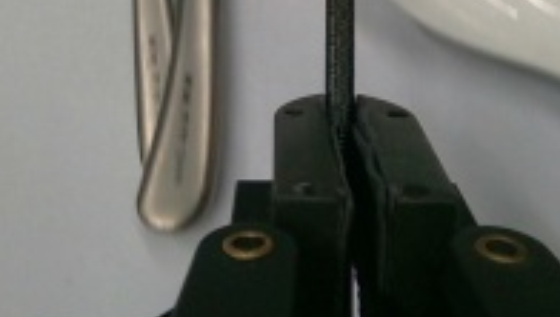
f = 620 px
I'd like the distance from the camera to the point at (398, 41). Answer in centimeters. 16.1 cm
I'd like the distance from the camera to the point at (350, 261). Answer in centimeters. 8.2 cm
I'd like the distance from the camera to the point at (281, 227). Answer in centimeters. 7.6 cm
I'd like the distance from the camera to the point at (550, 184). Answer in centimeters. 14.9 cm
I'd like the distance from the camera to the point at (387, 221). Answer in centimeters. 7.4 cm
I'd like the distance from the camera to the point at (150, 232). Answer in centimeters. 15.8 cm
